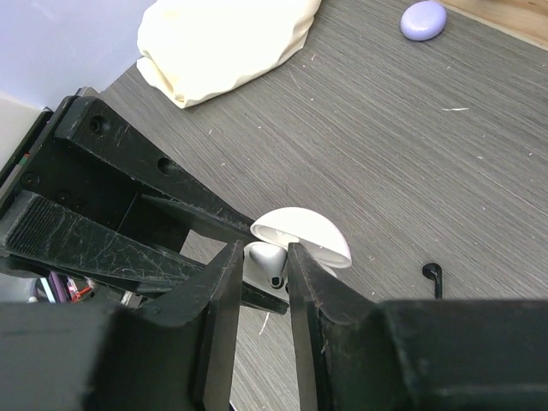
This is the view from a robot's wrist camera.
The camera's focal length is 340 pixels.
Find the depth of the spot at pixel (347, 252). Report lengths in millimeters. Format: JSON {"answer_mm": 145}
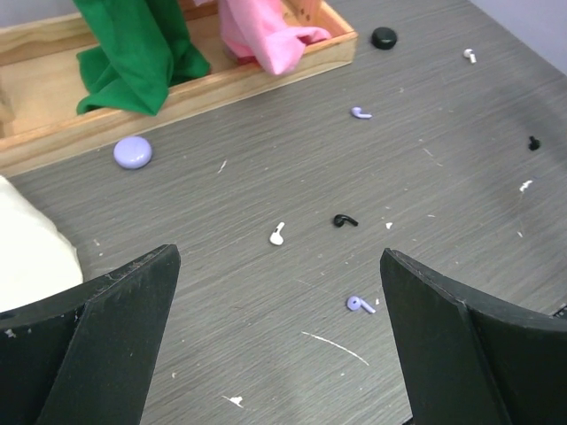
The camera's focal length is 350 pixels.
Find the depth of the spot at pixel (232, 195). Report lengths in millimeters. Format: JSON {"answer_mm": 465}
